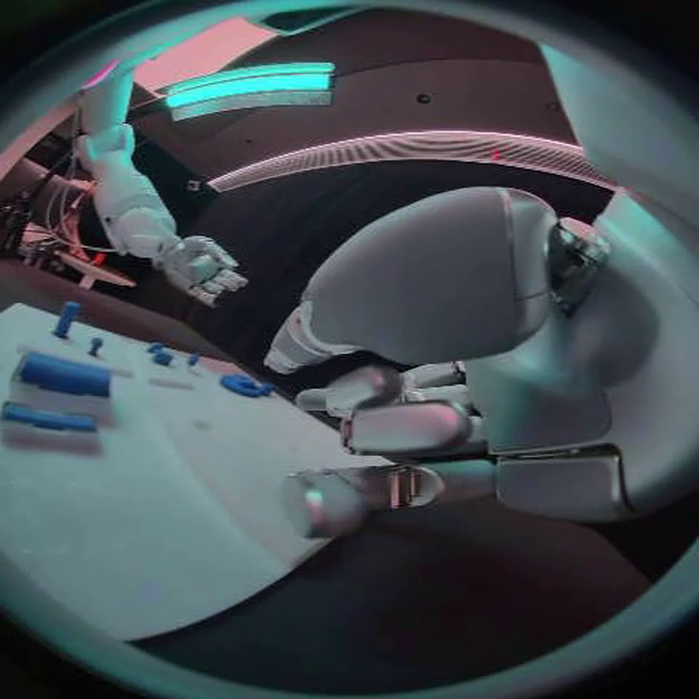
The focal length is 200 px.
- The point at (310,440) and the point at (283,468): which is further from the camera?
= point at (310,440)
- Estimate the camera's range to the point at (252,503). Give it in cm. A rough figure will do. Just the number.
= 11
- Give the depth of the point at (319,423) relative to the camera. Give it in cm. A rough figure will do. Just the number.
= 33
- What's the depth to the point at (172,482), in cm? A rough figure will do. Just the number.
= 9
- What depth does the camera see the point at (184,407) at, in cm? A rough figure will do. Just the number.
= 18
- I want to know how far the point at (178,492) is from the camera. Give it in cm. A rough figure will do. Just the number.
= 9
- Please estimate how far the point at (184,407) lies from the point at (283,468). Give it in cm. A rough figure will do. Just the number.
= 11
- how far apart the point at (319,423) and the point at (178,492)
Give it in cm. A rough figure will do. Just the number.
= 25
